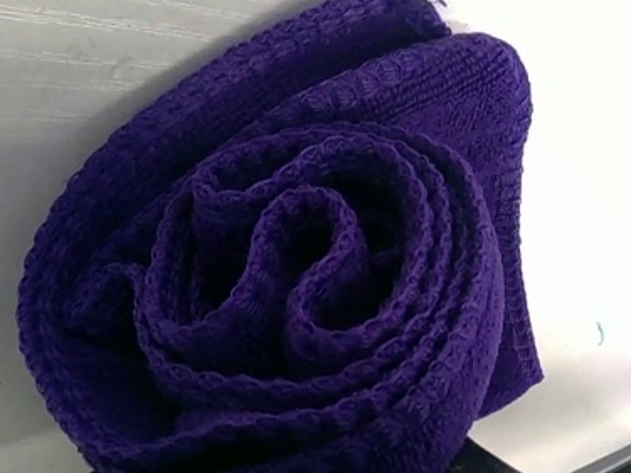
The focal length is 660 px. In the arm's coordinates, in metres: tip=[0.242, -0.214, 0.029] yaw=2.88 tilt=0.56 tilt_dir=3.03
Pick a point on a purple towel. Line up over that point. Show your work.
Purple towel: pixel (275, 320)
Spot straight below the gripper: (273, 341)
Gap right in the picture ~ -0.018 m
Gap up in the picture ~ 0.055 m
Picture right, in the arm's axes = (cos(yaw), sin(yaw)) = (cos(2.88), sin(2.88)) = (-0.966, 0.259)
Picture up, in the arm's axes = (-sin(yaw), cos(yaw)) = (-0.259, -0.966)
Move = gap right * picture right + gap up * picture up = -0.018 * (-0.966, 0.259) + 0.055 * (-0.259, -0.966) = (0.003, -0.058) m
Goal = tip + move = (0.242, -0.214) + (0.003, -0.058) = (0.245, -0.272) m
Distance to move = sqrt(0.003**2 + (-0.058)**2) = 0.058 m
Lined up already (within 0.02 m)? 0.058 >= 0.02, so no
